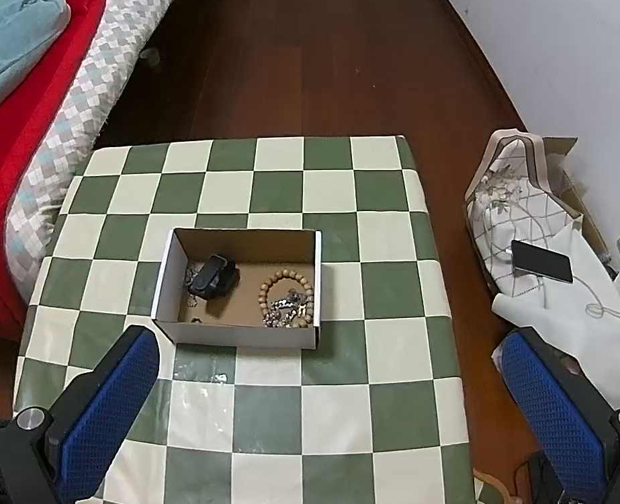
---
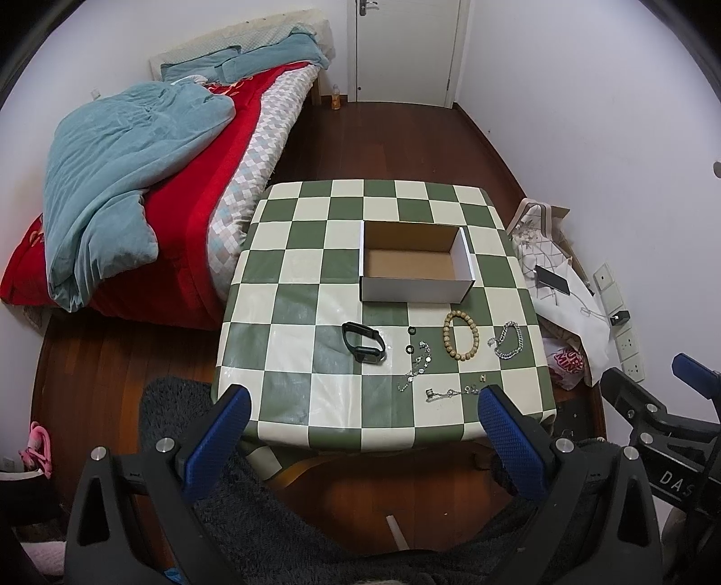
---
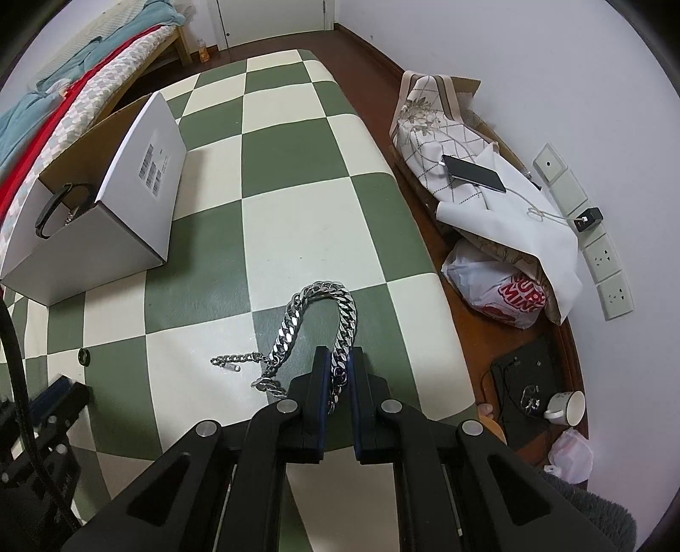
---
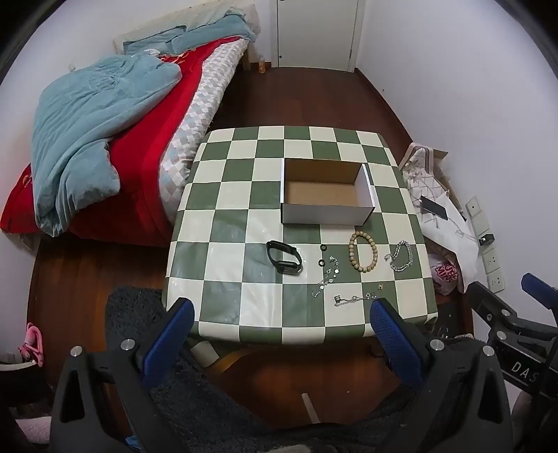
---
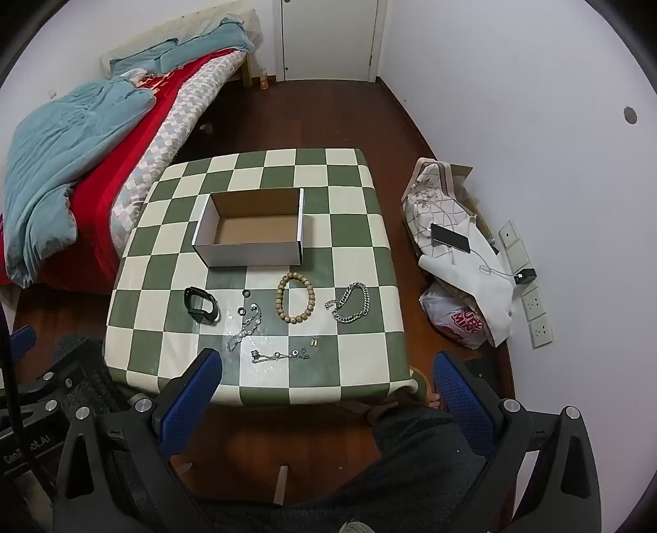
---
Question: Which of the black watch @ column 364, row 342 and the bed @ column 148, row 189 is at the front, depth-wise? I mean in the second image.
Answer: the black watch

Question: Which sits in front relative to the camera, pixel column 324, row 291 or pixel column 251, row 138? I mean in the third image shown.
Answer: pixel column 324, row 291

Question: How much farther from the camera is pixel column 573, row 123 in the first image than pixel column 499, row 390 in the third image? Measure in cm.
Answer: 41.6 cm

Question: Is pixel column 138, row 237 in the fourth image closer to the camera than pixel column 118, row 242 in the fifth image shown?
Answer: no

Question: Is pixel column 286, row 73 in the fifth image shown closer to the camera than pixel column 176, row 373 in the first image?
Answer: no

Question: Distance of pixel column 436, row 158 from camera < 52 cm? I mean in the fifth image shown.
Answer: no

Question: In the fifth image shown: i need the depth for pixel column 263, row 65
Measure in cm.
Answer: 162.1 cm

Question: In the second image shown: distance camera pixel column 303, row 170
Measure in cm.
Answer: 137.2 cm

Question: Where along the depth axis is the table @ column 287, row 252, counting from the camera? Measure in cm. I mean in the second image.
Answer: 51.6 cm

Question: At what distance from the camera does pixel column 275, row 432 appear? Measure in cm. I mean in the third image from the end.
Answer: 6.1 cm

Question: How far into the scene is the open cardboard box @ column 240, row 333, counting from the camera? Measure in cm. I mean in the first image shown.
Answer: 43.5 cm

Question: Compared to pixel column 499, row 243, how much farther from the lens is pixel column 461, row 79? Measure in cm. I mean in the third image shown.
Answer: 6.6 cm

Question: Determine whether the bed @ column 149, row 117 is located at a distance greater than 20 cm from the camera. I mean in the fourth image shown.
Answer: yes

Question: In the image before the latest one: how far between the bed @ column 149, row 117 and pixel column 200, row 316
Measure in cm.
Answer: 69.1 cm

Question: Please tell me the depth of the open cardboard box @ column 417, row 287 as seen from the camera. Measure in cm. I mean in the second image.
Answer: 42.3 cm

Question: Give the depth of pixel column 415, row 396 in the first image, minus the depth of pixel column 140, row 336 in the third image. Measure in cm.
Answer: 31.4 cm

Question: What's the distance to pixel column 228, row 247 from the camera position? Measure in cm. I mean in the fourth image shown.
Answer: 41.9 cm

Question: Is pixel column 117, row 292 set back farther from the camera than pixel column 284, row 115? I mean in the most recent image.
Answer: no

